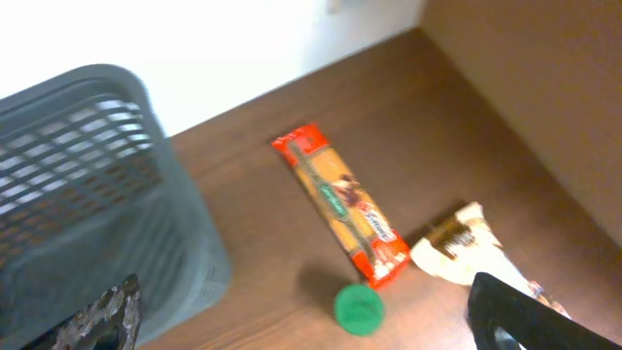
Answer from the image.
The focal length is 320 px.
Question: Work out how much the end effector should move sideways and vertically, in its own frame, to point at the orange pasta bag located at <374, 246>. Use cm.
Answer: 10.3 to the right and 24.2 down

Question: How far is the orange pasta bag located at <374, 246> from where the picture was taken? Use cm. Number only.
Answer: 50.2

